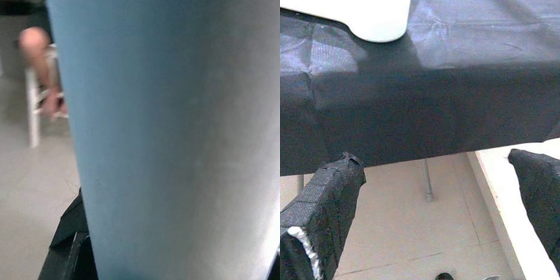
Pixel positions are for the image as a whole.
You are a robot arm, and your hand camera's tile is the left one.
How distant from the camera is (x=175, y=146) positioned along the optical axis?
45 mm

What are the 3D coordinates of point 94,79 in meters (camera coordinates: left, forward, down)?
(0.009, 0.044, -0.011)

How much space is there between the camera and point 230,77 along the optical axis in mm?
39

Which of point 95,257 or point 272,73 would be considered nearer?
point 272,73

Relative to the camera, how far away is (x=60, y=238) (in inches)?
2.55

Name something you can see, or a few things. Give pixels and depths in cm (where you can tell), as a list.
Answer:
- white chair (33,108)
- blue leg (185,134): 4.4 cm

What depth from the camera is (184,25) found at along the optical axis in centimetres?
3.6

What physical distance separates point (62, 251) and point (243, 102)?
2.18 inches

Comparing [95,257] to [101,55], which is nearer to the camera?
[101,55]

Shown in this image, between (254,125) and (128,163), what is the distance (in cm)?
2.5

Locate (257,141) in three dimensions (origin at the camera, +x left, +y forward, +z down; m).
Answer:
(-0.022, 0.044, 0.000)

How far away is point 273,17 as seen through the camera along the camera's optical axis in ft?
0.12

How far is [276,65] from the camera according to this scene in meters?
0.04

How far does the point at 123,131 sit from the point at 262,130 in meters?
0.03

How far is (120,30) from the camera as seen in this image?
3.8cm

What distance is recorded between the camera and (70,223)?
69mm

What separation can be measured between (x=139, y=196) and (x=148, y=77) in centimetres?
2.5
